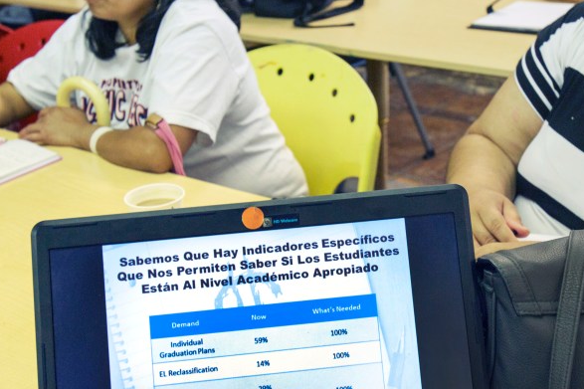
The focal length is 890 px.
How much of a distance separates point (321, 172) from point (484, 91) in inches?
104

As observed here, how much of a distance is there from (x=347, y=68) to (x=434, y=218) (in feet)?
3.73

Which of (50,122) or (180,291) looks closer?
(180,291)

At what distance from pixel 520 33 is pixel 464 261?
1890 millimetres

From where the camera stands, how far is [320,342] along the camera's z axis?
867mm

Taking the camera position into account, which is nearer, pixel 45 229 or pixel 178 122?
pixel 45 229

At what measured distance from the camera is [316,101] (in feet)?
6.65

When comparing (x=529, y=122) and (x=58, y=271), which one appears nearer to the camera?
(x=58, y=271)

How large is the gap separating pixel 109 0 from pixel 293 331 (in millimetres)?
1238

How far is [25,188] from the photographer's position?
1695 millimetres

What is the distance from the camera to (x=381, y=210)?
871mm

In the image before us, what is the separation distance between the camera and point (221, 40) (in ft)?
6.15

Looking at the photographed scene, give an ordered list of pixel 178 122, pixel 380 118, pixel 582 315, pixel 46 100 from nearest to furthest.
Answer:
pixel 582 315, pixel 178 122, pixel 46 100, pixel 380 118

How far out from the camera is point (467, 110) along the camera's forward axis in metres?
4.23

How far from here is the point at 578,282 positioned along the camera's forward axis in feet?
2.73

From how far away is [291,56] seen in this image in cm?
210

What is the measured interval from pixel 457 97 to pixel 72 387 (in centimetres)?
375

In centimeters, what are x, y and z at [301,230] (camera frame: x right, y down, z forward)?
(1, 3, 88)

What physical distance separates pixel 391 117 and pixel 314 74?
88.2 inches

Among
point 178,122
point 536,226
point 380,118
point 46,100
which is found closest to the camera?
point 536,226

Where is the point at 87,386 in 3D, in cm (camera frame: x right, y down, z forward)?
(-20, 18, 88)

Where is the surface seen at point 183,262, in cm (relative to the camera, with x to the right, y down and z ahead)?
(-10, 7, 88)

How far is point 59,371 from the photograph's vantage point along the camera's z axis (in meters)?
0.88
